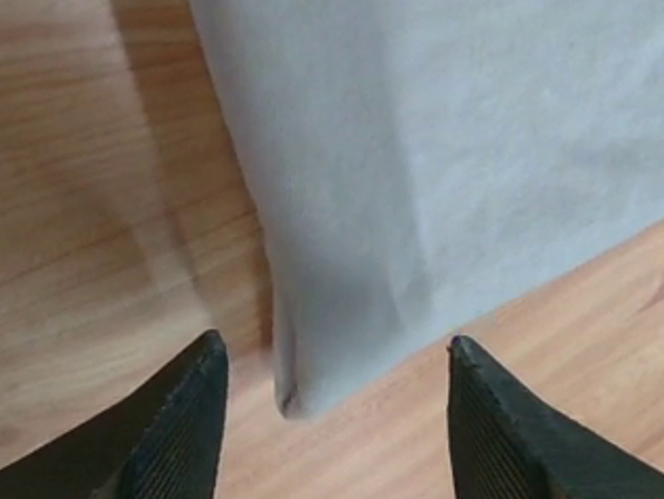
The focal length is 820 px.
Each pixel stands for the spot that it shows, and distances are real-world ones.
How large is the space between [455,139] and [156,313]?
0.221 ft

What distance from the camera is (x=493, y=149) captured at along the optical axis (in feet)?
0.546

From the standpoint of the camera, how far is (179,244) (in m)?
0.153

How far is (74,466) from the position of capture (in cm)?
8.8

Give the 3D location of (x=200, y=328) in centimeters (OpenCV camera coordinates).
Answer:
(-2.7, 1.6, 16.5)

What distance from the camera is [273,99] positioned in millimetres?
136

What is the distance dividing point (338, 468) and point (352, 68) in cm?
11.1

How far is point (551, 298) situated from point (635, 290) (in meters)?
0.037

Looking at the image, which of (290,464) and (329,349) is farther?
(290,464)

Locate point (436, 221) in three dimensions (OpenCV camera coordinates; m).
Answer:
(0.021, -0.006, 0.167)

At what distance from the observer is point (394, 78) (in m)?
0.146

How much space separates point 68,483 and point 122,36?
0.244 feet

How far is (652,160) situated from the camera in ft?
0.636

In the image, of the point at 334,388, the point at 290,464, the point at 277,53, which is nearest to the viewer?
the point at 277,53

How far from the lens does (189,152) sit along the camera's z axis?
0.146 meters

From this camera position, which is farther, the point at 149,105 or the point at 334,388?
the point at 334,388

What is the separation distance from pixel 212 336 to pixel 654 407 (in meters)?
0.196

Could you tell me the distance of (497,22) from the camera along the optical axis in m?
0.152

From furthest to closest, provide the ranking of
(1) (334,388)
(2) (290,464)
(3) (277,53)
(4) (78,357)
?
(2) (290,464) > (1) (334,388) > (4) (78,357) > (3) (277,53)

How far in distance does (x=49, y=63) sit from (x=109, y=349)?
0.185 feet

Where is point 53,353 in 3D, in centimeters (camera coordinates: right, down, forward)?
(-5.1, 1.9, 15.0)

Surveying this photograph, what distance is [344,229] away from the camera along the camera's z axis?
156mm

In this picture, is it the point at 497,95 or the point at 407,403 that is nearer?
the point at 497,95
